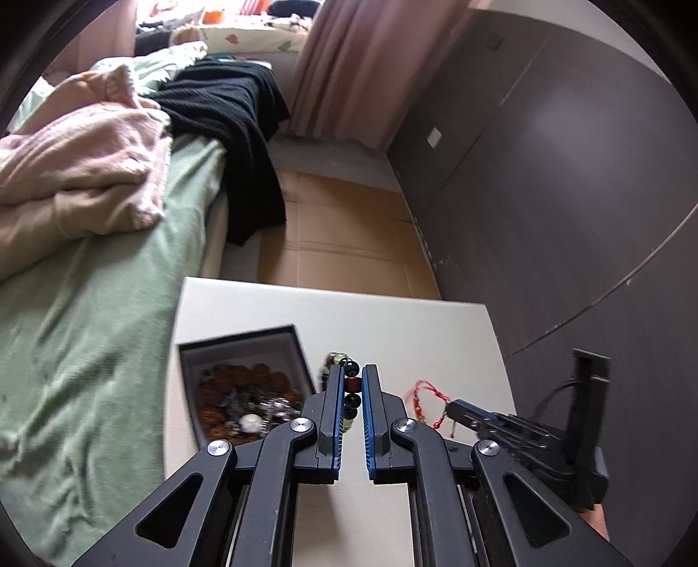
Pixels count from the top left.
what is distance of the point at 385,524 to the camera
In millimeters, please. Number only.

200

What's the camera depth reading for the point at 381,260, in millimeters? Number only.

1008

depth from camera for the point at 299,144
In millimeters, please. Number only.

1271

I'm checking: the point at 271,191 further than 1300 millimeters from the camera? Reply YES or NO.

NO

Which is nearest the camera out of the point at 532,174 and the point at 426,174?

point at 532,174

